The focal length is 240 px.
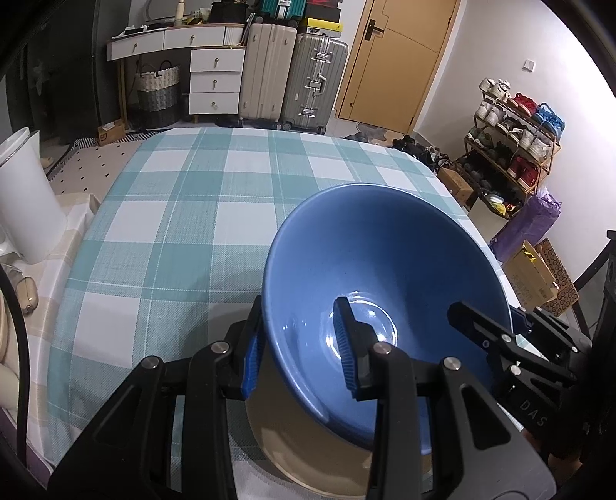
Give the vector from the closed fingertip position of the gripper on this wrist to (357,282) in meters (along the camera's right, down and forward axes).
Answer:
(0.052, 0.003, 0.078)

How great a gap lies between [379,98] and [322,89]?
108.6 centimetres

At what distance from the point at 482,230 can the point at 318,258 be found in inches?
64.29

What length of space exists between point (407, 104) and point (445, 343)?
9.971 ft

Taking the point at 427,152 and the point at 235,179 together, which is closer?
the point at 235,179

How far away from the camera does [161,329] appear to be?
20.6 centimetres

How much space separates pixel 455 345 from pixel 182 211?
1.241 feet

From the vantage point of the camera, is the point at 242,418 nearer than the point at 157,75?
Yes

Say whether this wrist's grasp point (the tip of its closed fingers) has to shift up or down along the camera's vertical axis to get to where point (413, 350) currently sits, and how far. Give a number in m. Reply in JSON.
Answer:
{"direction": "down", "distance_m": 0.064}

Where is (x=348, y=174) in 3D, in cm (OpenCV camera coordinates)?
(10.2, -14.3, 49.2)

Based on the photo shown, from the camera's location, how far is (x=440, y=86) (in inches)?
81.59

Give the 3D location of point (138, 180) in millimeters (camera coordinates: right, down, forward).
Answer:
(-300, -112, 351)

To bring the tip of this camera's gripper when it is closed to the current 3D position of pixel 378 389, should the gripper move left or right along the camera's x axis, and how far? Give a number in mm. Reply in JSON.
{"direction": "right", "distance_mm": 25}

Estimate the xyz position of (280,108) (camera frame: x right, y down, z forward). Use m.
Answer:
(-0.167, -1.076, 1.709)

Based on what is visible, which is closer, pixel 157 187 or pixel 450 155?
pixel 157 187

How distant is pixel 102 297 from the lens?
204 millimetres

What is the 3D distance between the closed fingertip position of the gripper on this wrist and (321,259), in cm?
6.0

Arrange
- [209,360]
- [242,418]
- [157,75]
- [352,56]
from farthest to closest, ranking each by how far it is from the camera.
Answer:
[352,56] > [157,75] > [242,418] > [209,360]

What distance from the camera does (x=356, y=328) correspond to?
92 mm

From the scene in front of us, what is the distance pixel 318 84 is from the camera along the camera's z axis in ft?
5.155

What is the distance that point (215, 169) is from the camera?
0.411m

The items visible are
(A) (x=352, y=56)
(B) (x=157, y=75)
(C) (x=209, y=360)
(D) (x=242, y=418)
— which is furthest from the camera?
(A) (x=352, y=56)

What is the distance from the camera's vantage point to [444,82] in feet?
6.520

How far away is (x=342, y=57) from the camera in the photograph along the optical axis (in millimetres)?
1391

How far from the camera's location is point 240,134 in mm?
527

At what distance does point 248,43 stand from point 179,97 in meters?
0.766

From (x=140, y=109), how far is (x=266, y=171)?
1896 mm
